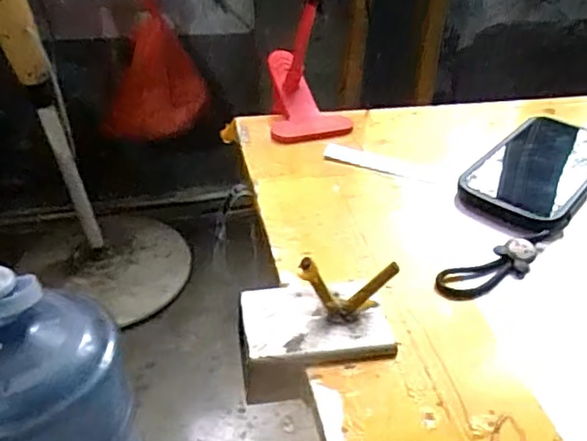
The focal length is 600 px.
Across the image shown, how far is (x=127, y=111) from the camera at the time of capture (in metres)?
1.503

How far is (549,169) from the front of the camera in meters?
0.461

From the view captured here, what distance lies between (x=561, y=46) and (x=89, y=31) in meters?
1.172

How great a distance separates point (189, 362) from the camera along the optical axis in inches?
49.26

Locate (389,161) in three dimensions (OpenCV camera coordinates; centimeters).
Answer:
(7.9, -4.9, 49.3)

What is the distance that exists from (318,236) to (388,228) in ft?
0.162

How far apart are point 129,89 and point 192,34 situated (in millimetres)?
205

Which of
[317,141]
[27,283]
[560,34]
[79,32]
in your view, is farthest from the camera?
[560,34]

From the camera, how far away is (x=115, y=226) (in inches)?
57.93

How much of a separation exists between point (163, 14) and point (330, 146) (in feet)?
3.360

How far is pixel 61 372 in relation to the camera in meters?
0.799

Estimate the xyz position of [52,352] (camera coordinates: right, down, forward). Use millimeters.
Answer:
(-316, 174, 808)

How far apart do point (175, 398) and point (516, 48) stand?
1226 millimetres

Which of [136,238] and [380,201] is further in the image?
[136,238]

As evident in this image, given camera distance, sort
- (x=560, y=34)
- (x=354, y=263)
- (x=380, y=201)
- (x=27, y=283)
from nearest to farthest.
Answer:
(x=354, y=263) → (x=380, y=201) → (x=27, y=283) → (x=560, y=34)

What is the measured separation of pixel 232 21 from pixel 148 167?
42.2 centimetres

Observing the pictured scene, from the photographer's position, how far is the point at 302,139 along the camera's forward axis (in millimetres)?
513

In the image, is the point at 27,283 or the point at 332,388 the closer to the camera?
the point at 332,388

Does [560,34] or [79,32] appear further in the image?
[560,34]

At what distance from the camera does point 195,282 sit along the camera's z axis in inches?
54.16

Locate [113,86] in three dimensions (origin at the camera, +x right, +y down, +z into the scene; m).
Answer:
(-0.437, -0.326, 1.488)

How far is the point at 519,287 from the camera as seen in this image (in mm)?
376

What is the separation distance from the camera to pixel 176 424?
3.679 ft
